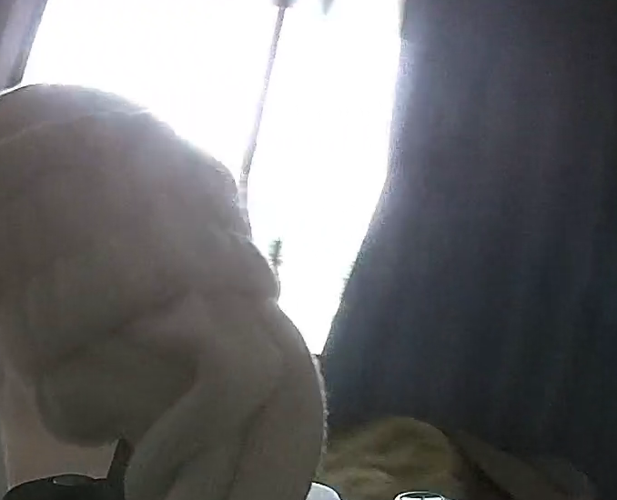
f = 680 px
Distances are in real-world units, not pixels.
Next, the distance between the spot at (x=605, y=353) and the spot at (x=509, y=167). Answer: 2.1 ft
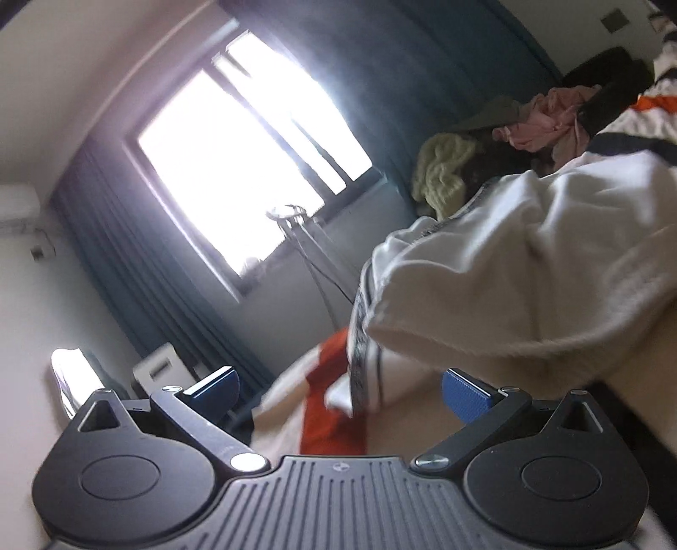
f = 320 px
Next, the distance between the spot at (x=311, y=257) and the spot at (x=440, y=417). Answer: 5.0 ft
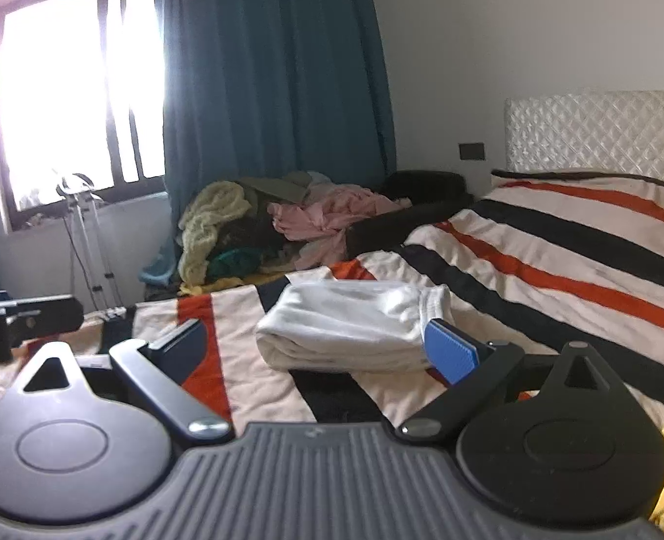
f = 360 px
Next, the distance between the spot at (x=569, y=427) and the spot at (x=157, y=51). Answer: 7.6 ft
